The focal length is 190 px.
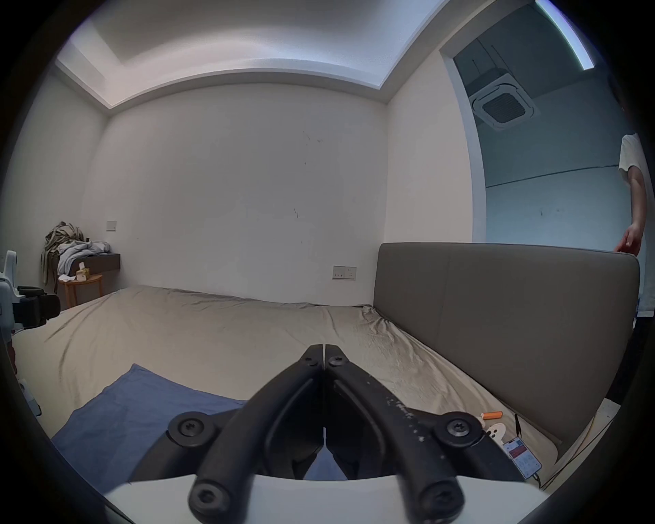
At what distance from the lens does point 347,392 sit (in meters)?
0.066

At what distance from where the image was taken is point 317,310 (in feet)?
4.204

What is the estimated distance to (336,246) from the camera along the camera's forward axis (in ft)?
4.649

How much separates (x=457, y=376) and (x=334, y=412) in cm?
76.5

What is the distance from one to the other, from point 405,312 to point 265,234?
3.415 feet

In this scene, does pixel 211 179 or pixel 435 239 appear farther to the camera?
pixel 211 179

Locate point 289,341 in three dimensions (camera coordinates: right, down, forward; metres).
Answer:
(-0.173, 0.353, 0.814)

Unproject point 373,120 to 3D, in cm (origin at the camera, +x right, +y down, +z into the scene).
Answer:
(40.3, -125.9, 138.5)

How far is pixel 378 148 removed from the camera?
141.2 centimetres

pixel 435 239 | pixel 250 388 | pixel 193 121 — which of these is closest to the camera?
pixel 250 388

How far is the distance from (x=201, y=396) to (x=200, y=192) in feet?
4.455

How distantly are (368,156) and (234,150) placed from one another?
1.068m

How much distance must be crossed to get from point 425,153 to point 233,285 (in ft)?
5.114

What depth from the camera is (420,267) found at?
0.910 metres

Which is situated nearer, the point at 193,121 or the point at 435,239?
the point at 435,239

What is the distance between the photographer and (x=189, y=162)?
3.746 feet

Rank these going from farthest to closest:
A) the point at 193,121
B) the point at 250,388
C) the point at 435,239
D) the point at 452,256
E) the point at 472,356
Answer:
1. the point at 193,121
2. the point at 435,239
3. the point at 452,256
4. the point at 472,356
5. the point at 250,388

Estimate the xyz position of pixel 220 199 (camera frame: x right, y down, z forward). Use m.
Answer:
(-0.784, -0.463, 1.228)

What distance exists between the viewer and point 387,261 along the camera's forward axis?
50.53 inches

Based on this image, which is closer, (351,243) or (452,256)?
(452,256)

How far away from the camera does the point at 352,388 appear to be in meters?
0.066

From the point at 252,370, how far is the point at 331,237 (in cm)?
104.5

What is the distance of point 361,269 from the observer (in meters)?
1.463
